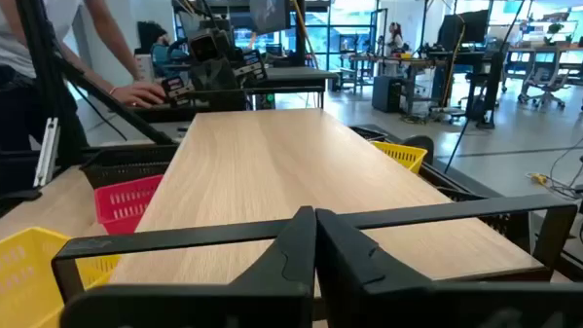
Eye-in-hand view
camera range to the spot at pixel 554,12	435.3 centimetres.
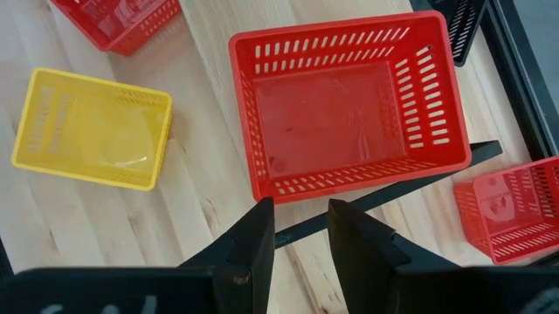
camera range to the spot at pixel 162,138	32.5 centimetres.
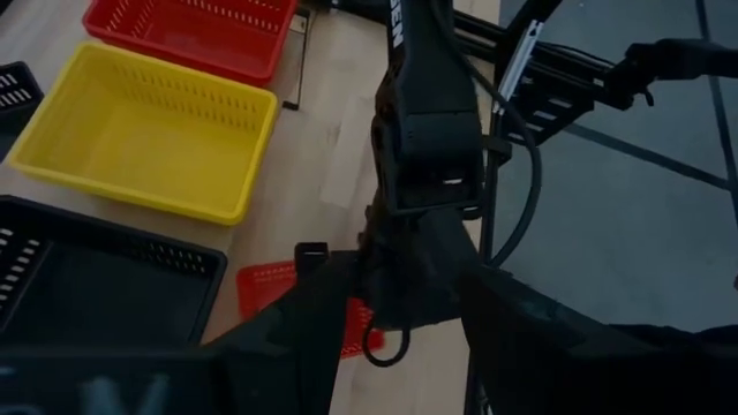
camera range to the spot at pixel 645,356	4.4 centimetres.
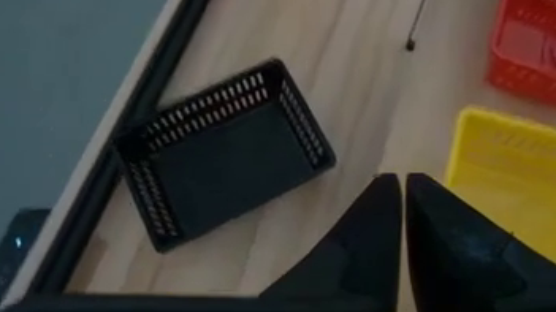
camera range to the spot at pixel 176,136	48.4 centimetres.
